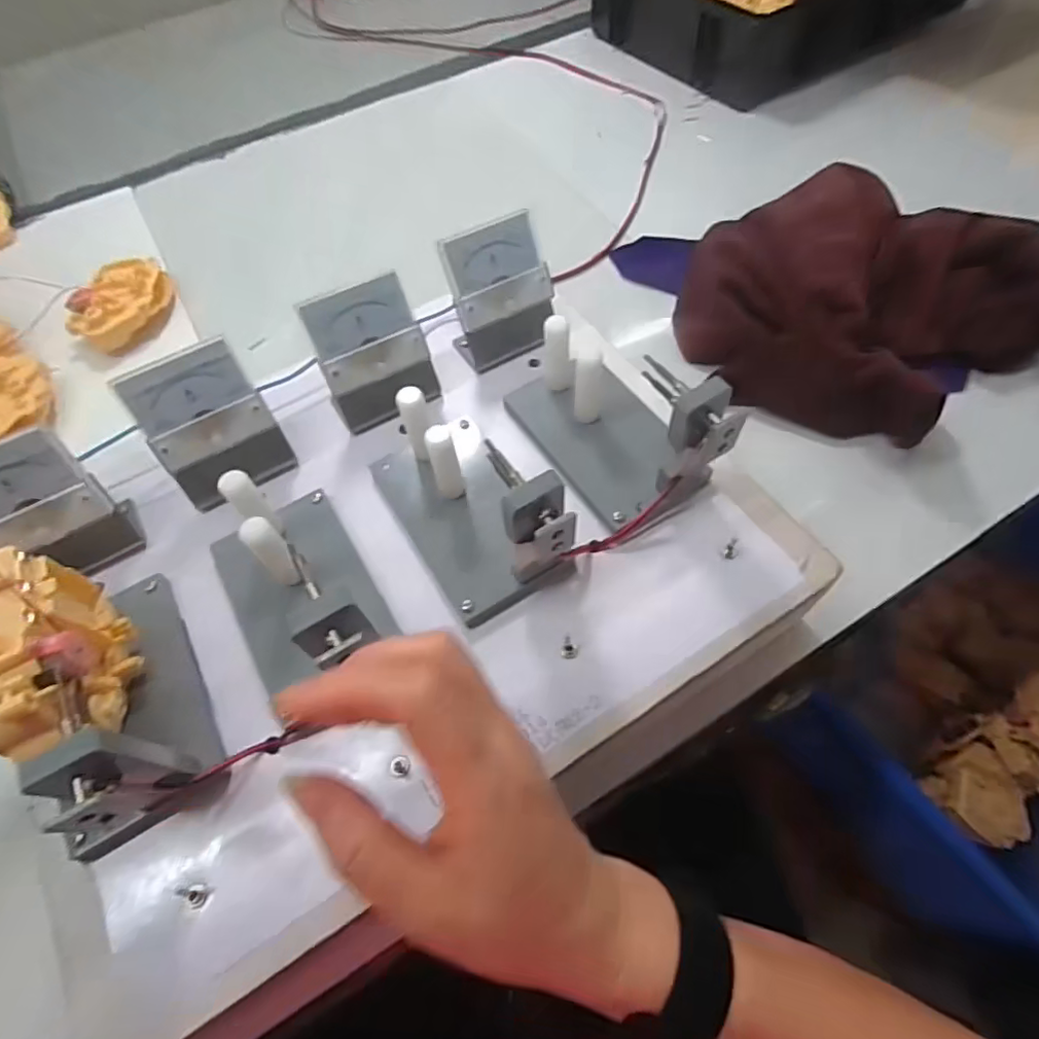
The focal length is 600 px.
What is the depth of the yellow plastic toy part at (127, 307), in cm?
52.3
